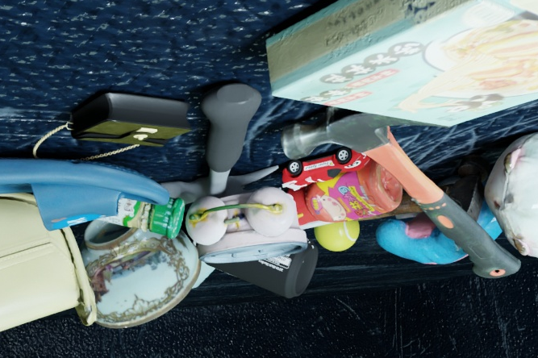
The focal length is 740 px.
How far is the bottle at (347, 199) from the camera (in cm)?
84.1
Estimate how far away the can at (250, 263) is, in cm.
94.5
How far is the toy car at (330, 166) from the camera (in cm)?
77.0
